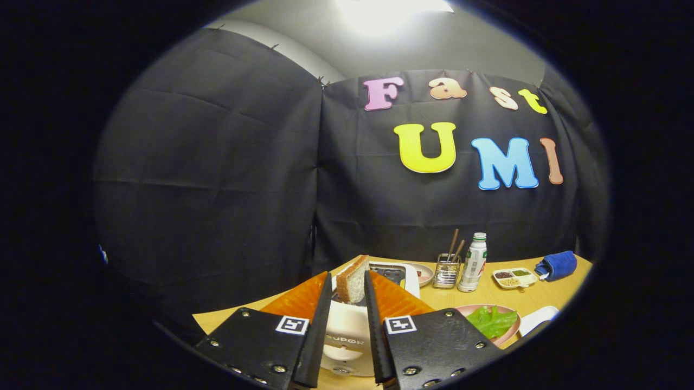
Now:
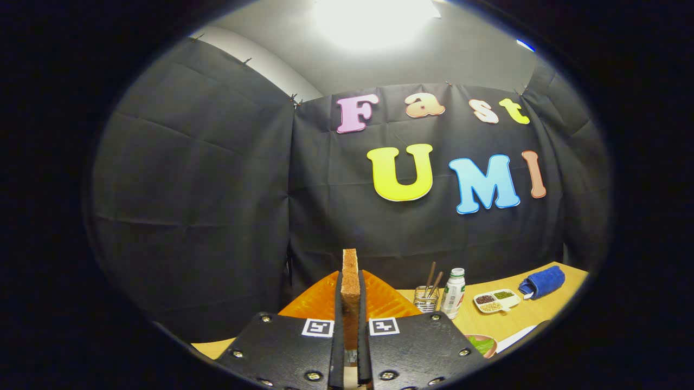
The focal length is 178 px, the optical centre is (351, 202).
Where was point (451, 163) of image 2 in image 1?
[473, 142]
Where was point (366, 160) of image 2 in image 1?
[392, 134]
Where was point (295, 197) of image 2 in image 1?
[323, 168]
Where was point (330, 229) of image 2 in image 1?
[357, 199]
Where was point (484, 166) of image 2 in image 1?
[505, 146]
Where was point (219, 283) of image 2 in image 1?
[243, 247]
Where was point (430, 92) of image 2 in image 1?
[452, 78]
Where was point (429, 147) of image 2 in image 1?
[453, 126]
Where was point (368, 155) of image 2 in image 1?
[395, 130]
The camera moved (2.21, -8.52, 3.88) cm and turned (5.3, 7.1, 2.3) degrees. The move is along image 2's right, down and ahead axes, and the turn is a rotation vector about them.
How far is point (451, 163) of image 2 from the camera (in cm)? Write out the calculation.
Match in image 1: (473, 142)
Lens distortion: too large to triangulate
Estimated depth ≈ 72.6 cm
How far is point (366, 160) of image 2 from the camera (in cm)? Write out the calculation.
Match in image 1: (392, 134)
Lens distortion: too large to triangulate
Estimated depth ≈ 86.2 cm
